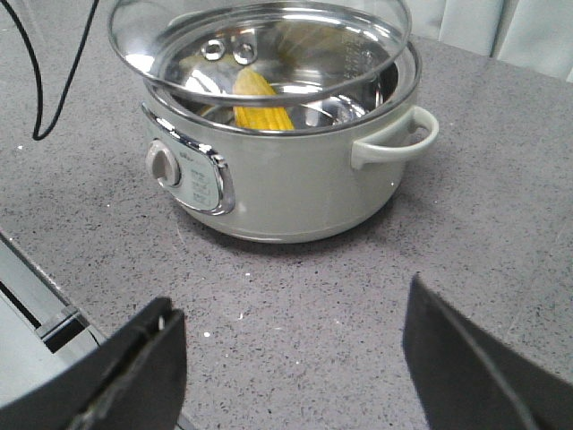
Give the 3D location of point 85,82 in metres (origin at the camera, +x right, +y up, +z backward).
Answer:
(-0.276, 0.169, -0.619)

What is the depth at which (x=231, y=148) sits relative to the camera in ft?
1.024

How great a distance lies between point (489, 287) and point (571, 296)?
6.6 centimetres

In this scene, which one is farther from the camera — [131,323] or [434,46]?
[434,46]

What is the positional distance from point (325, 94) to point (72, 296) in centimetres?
26.4

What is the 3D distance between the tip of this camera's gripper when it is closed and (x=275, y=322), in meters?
0.242

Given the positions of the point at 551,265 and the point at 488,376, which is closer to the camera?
the point at 488,376

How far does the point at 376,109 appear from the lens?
1.063 feet

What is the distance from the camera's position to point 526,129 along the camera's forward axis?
537 millimetres

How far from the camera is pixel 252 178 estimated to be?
12.83 inches

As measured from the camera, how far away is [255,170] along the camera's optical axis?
1.051 ft

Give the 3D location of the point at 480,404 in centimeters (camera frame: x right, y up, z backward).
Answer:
(3.3, -3.4, -7.5)

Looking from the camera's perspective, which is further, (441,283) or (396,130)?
(441,283)

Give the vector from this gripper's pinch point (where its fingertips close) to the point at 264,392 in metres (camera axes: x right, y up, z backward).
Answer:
(-0.016, -0.100, -0.195)

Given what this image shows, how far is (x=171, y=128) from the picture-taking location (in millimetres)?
335

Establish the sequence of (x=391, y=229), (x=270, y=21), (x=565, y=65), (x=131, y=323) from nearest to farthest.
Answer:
(x=131, y=323)
(x=391, y=229)
(x=270, y=21)
(x=565, y=65)

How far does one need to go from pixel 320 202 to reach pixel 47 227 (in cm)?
26.8

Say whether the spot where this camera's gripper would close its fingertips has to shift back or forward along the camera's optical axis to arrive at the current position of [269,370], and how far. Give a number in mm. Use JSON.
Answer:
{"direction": "forward", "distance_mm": 206}

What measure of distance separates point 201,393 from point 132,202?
0.215 meters

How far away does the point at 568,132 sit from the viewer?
0.534 meters

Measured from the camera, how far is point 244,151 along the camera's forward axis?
0.311m

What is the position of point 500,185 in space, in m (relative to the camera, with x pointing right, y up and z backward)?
(0.227, 0.020, -0.466)

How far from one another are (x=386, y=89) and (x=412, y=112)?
0.188ft

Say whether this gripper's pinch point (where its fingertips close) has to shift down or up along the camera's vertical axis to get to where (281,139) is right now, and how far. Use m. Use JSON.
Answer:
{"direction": "up", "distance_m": 0.077}

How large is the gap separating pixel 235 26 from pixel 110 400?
43.8 centimetres

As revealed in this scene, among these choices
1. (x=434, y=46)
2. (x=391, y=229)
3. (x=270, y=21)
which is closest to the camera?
(x=391, y=229)

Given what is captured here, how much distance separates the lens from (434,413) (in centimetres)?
9.7
